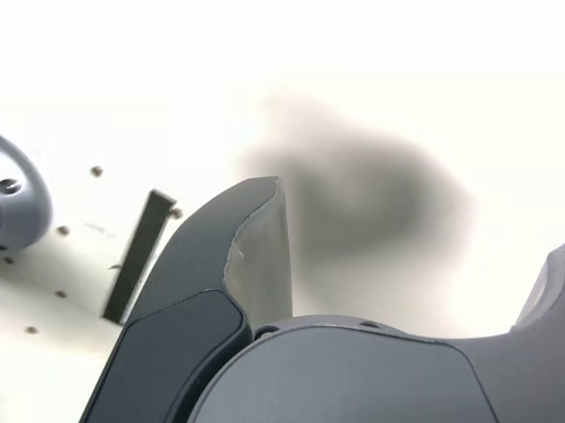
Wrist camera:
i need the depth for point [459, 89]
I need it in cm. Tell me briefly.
Around 19.7 cm.
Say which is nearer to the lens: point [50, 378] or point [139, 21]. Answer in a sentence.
Point [139, 21] is closest.
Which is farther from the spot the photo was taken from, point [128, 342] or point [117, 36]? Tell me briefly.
Probably point [117, 36].
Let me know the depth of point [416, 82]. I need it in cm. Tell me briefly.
About 19.8 cm.
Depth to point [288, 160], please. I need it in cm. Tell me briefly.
Roughly 22.8 cm from the viewpoint.
